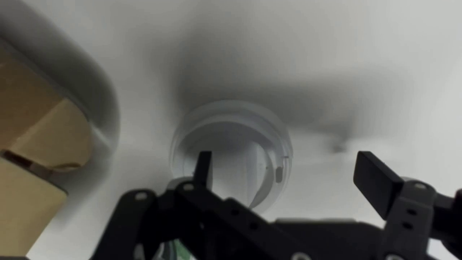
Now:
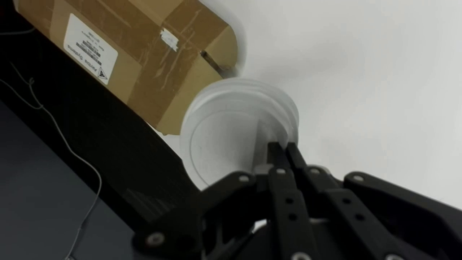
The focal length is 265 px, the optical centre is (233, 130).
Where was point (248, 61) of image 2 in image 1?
[124, 136]
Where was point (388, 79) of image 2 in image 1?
[330, 183]
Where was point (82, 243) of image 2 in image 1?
out of view
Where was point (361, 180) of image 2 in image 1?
on the gripper
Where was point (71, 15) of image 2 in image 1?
out of view
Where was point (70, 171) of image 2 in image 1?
out of view
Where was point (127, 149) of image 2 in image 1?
hidden
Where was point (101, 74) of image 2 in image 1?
out of view
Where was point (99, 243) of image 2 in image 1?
out of view
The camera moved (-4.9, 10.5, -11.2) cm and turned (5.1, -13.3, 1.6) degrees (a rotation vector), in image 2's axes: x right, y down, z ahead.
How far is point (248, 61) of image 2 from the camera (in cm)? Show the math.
Same point in image 1: (124, 136)
Lens distortion: small
Without the rotation = (124, 136) rotated by (-5.1, 13.3, -1.6) degrees = (191, 161)
Disparity in y = 161 - 61 = 100 px
Pixels from centre = 161 - 130 = 31 px
Depth = (focal length × move down - pixels from centre × move ahead) / disparity = (265 × 10.5 - 31 × (-11.2)) / 100 = (2782.5 - (-347.2)) / 100 = 3129.7 / 100 = 31.3 cm
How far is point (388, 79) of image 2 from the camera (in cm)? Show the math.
Same point in image 1: (330, 183)
Lens distortion: small
Without the rotation = (330, 183) rotated by (-5.1, 13.3, -1.6) degrees = (413, 213)
Disparity in y = 213 - 79 = 134 px
Pixels from centre = 213 - 130 = 83 px
Depth = (focal length × move down - pixels from centre × move ahead) / disparity = (265 × 10.5 - 83 × (-11.2)) / 134 = (2782.5 - (-929.6)) / 134 = 3712.1 / 134 = 27.7 cm
